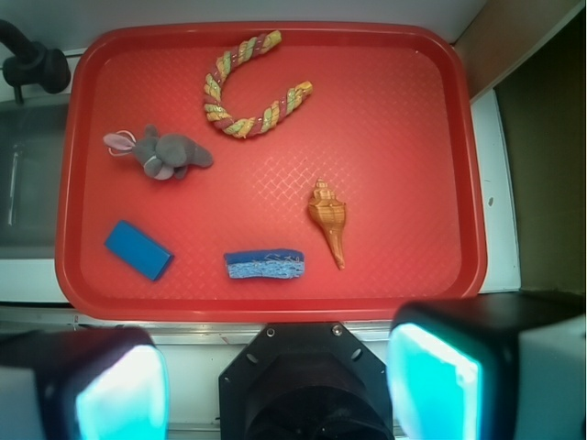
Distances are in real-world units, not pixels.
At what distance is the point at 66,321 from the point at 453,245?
0.382m

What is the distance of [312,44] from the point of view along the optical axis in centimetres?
31.1

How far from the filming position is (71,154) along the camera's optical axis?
11.24 inches

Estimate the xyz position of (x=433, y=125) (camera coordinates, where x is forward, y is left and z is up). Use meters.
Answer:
(0.306, -0.160, 0.103)

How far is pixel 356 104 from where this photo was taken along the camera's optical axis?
1.002 feet

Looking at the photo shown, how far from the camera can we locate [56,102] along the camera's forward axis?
308 mm

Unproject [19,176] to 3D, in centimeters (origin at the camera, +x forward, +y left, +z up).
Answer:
(30.2, 27.7, 5.1)

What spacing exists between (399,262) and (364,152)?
113 mm

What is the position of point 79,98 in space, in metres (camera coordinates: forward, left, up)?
(0.294, 0.204, 0.129)

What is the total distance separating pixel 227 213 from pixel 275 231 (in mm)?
49

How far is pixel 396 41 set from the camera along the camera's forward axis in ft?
1.019

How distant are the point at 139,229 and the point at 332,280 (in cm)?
19.1

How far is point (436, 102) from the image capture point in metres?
0.309

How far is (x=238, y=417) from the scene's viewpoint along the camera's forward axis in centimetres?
25.0

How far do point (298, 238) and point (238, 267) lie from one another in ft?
0.212

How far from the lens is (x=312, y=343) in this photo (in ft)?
0.852

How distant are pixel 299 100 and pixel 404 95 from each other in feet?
0.369

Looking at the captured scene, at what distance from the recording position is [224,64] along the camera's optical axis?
0.296 metres
